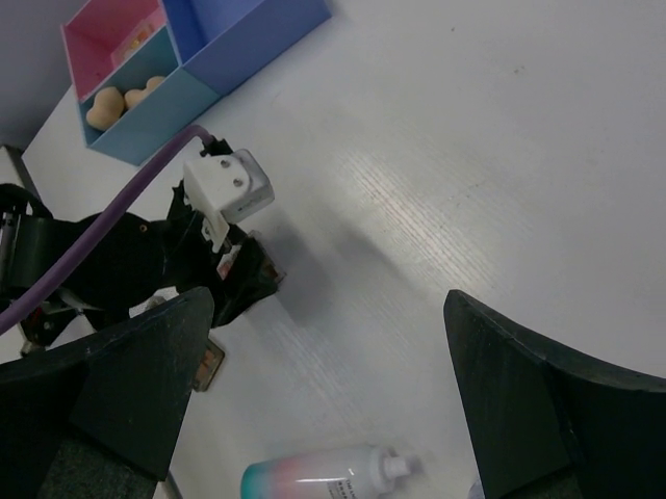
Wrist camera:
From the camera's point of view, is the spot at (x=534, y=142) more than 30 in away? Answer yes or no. no
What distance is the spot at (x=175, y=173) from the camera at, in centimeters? 53.3 cm
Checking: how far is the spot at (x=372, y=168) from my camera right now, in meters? 0.413 m
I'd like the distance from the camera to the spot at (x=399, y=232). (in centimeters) 39.0 cm
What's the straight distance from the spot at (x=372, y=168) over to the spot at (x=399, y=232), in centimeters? 7.3 cm
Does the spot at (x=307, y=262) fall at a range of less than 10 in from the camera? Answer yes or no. no
